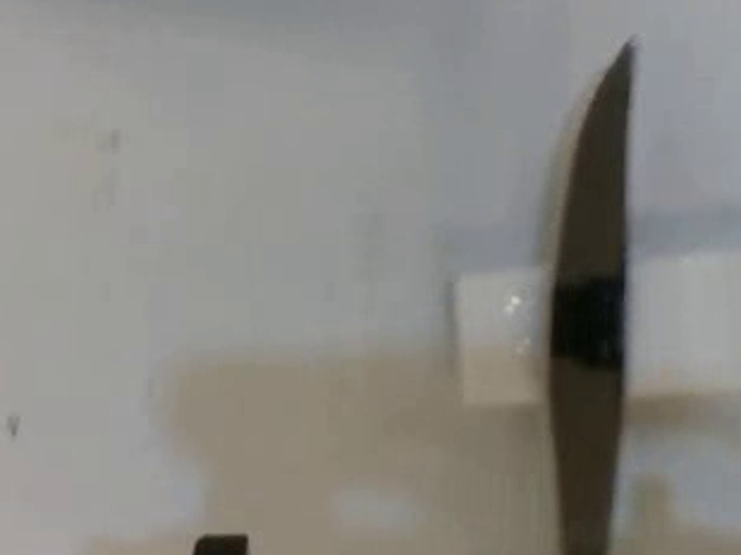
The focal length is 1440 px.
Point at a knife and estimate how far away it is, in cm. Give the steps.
Location: (584, 386)
Endpoints: (551, 421), (620, 424)
Size in the image = √((620 − 551)² + (424 − 421)²) = 69 px
Physical size ≈ 1.5 cm
Distance = focal length × physical size / size in the image = 1440 × 1.5 / 69 = 31.3 cm
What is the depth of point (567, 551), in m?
0.332
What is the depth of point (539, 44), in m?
0.335
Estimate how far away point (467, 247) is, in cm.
34.0
